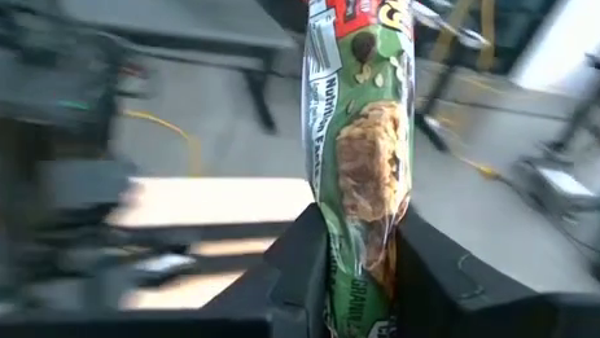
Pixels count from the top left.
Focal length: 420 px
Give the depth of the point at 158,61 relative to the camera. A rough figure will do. 261 centimetres
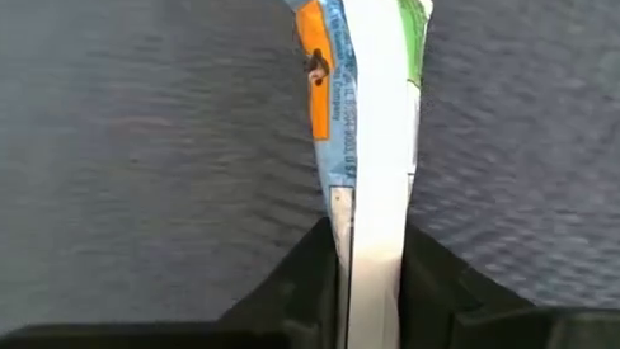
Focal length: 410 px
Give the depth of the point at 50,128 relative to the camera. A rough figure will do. 13 centimetres
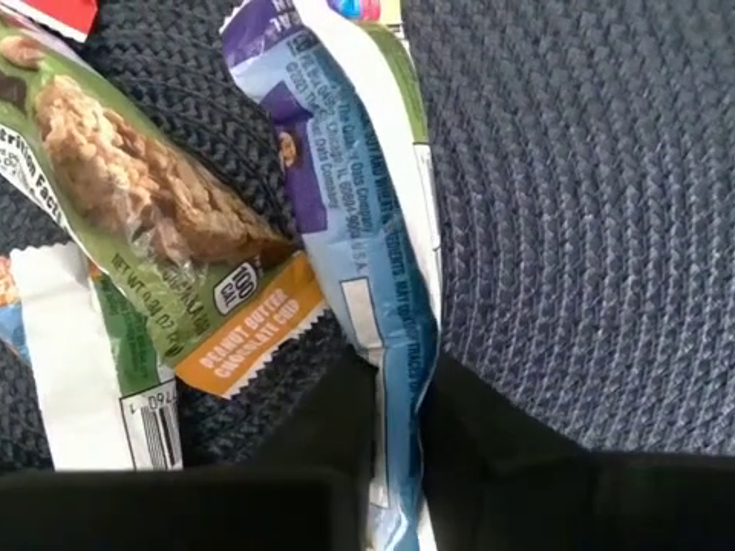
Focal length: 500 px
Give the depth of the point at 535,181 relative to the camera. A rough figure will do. 12 centimetres
